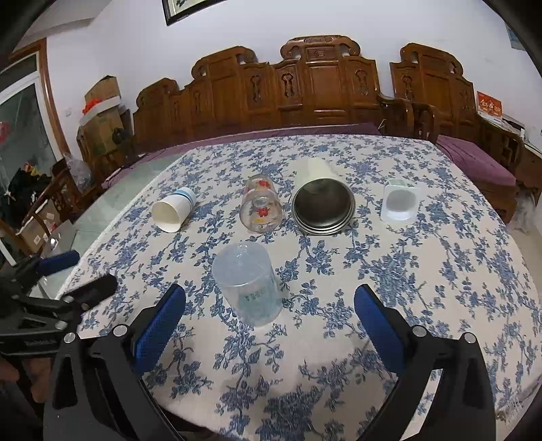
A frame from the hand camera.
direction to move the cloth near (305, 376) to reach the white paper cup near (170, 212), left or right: left
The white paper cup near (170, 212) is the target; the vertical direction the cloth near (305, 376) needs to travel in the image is up.
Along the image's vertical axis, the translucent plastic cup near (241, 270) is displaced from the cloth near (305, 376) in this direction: up.
